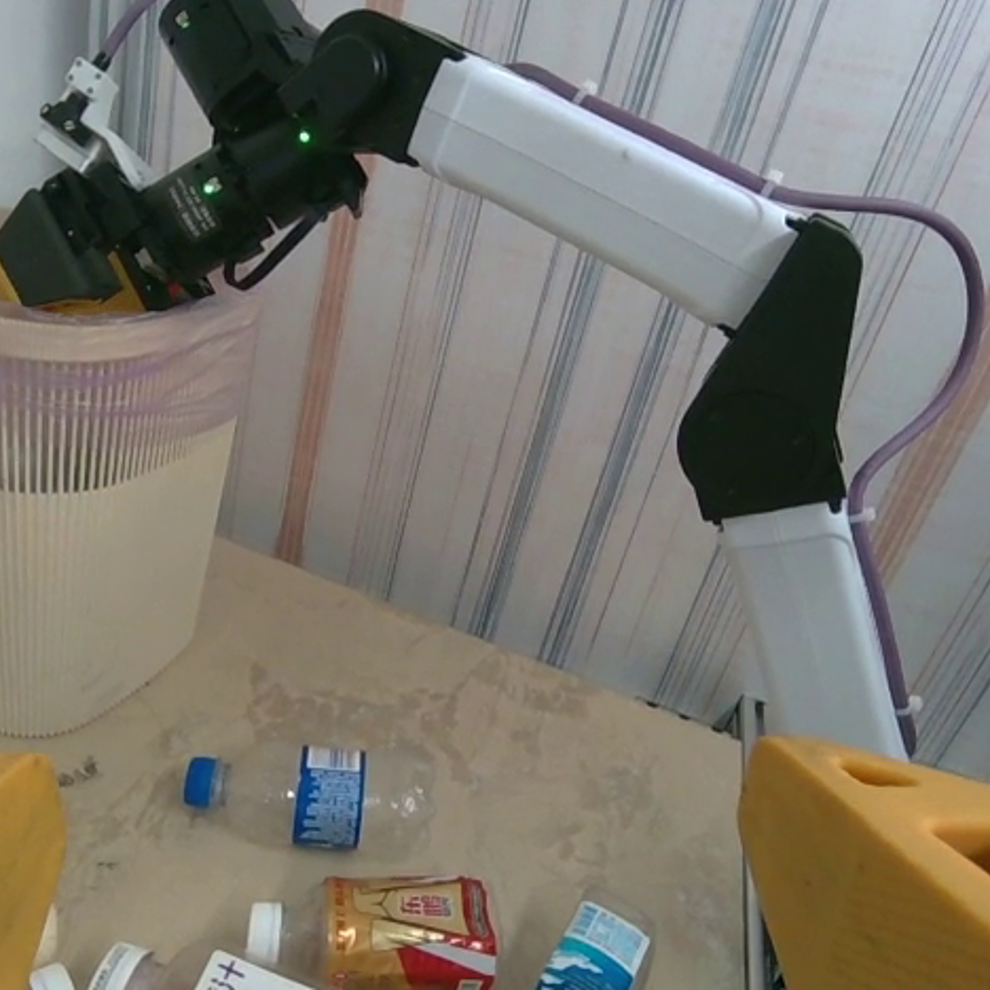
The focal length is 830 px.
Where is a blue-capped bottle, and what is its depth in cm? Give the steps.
Location: (312, 796)
Endpoints: (184, 792), (429, 804)
Size in pixels = sqrt((429 - 184)**2 + (804 - 792)**2) = 245 px
Physical size ~ 15.4 cm
Distance = focal length * physical size / size in pixels = 830 * 15.4 / 245 = 52.2 cm
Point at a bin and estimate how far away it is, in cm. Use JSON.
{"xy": [37, 525], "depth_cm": 49.3}
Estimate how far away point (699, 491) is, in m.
0.385
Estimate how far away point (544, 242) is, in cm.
70.0
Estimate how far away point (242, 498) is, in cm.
90.1
